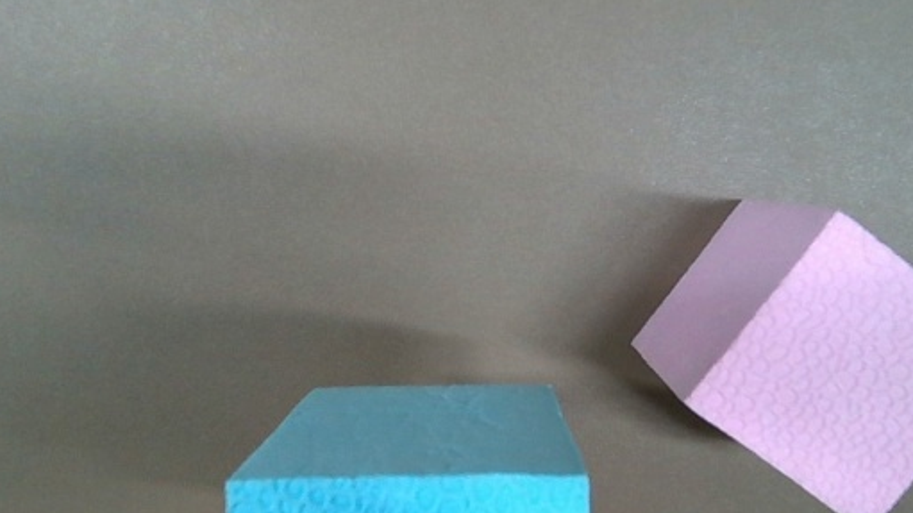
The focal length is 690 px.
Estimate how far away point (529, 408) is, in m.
0.149
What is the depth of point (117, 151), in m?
0.224
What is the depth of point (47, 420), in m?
0.240
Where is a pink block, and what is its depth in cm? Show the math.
Location: (801, 338)
Endpoints: (752, 450), (898, 257)
Size in pixels = sqrt((898 - 752)**2 + (450 - 257)**2) = 242 px
Actual size ~ 5.7 cm
Distance from the camera = focal length * actual size / size in pixels = 690 * 5.7 / 242 = 16.3 cm
